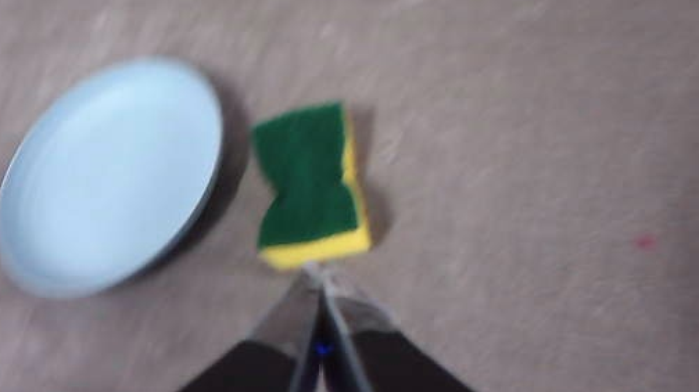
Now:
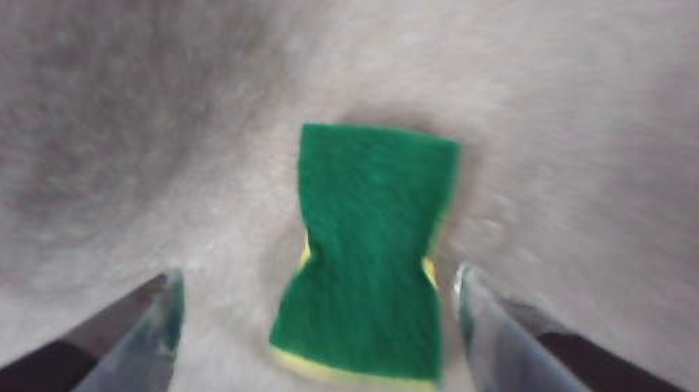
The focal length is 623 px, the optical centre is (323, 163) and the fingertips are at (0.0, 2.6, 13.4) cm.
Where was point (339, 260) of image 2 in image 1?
[285, 186]
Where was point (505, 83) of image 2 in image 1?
[375, 73]
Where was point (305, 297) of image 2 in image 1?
[272, 213]
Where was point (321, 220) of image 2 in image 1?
[272, 171]
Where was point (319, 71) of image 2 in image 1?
[264, 110]
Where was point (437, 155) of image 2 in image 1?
[330, 113]
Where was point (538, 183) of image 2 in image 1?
[407, 116]
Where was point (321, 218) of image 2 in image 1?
[272, 169]
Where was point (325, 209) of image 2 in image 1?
[273, 164]
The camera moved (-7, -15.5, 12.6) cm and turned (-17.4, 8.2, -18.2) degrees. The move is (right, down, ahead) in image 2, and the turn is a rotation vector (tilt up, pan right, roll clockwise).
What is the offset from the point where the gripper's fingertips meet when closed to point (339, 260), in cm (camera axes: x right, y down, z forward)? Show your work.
Same point in image 1: (285, 186)
Lens distortion: small
Corrected for the turn = (285, 186) rotated by (17.4, -8.2, 18.2) degrees = (217, -35)
Shift in y = -35 - 260 = -295 px
Pixels from centre = -35 - 163 = -198 px
Depth = (focal length × move down - pixels from centre × move ahead) / shift = (623 × (-15.5) - (-198) × 12.6) / (-295) = (-9656.5 - (-2494.8)) / (-295) = -7161.7 / (-295) = 24.3 cm
Right of the camera = (x - centre x) × depth / focal length = (339 - 323) × 24.3 / 623 = 0.6 cm
Down from the camera = (y - centre y) × depth / focal length = (260 - 163) × 24.3 / 623 = 3.8 cm
From the fingertips = (right, down, depth) - fingertips = (0.6, 3.8, 24.3) - (0.0, 2.6, 13.4) = (0.6, 1.2, 10.9) cm
Between the fingers? no
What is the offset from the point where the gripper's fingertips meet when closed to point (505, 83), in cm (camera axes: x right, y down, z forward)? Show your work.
Same point in image 1: (375, 73)
Lens distortion: small
Corrected for the turn = (375, 73) rotated by (17.4, -8.2, 18.2) degrees = (347, -123)
Shift in y = -123 - 83 = -206 px
Pixels from centre = -123 - 163 = -286 px
Depth = (focal length × move down - pixels from centre × move ahead) / shift = (623 × (-15.5) - (-286) × 12.6) / (-206) = (-9656.5 - (-3603.6)) / (-206) = -6052.9 / (-206) = 29.4 cm
Right of the camera = (x - centre x) × depth / focal length = (505 - 323) × 29.4 / 623 = 8.6 cm
Down from the camera = (y - centre y) × depth / focal length = (83 - 163) × 29.4 / 623 = -3.8 cm
From the fingertips = (right, down, depth) - fingertips = (8.6, -3.8, 29.4) - (0.0, 2.6, 13.4) = (8.6, -6.4, 16.0) cm
Between the fingers? no
